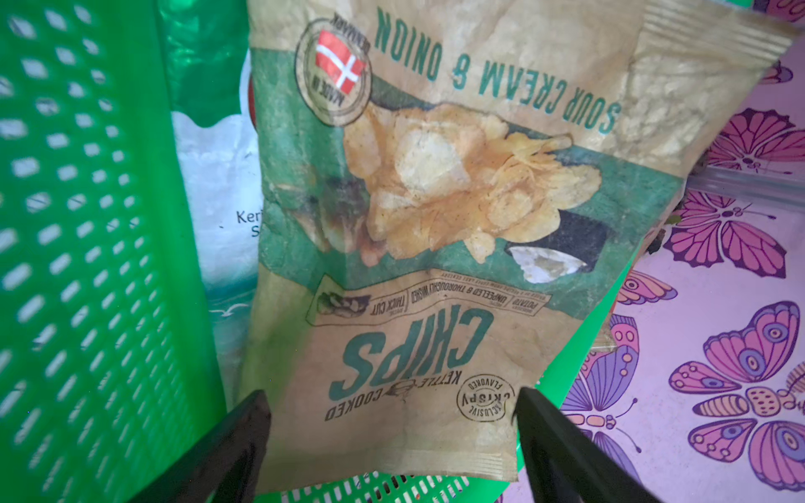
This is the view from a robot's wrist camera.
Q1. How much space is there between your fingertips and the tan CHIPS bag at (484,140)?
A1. Looks like 98 millimeters.

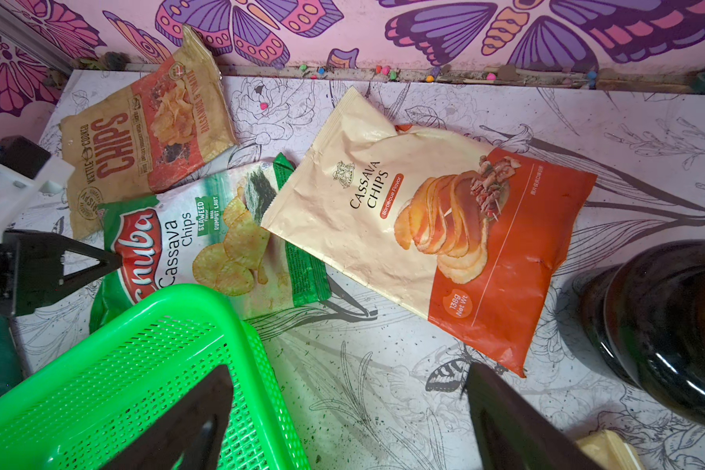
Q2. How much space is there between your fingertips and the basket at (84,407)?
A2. Looks like 368 millimeters.

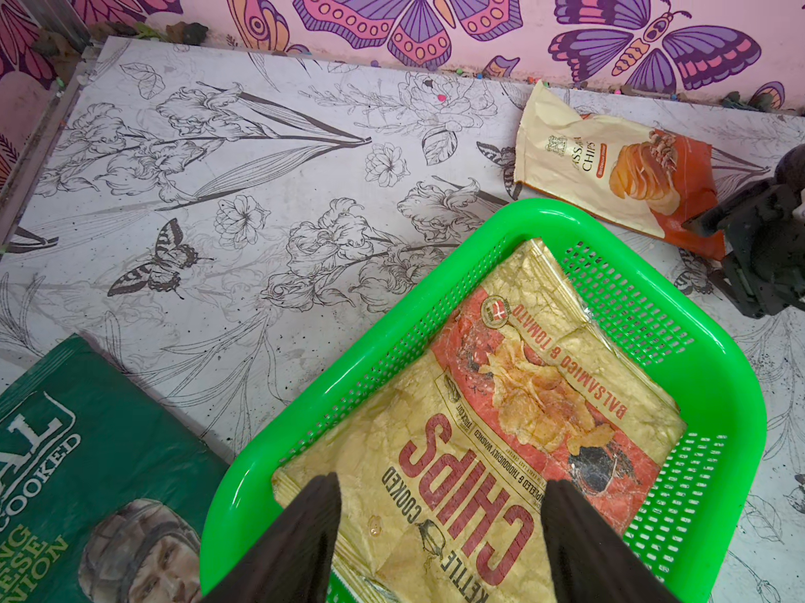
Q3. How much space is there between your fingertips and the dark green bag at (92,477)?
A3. Looks like 319 millimeters.

